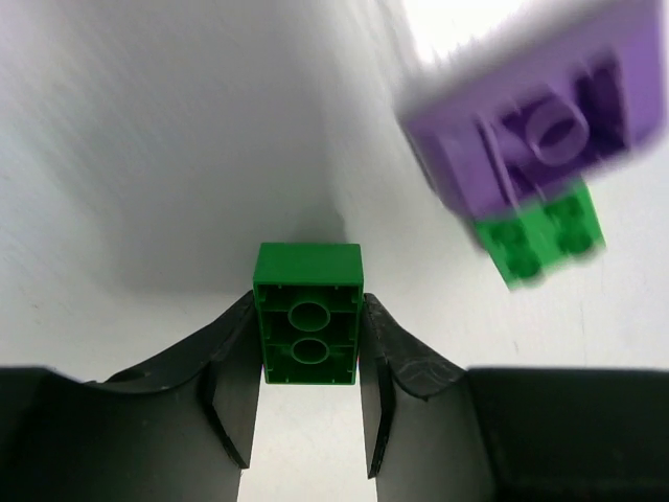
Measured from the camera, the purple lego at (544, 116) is 10cm away.
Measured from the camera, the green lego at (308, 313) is 13cm away.
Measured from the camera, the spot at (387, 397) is 7cm away.
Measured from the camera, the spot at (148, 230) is 14cm away.
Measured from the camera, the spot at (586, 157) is 11cm away.
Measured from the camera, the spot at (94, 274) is 15cm away.
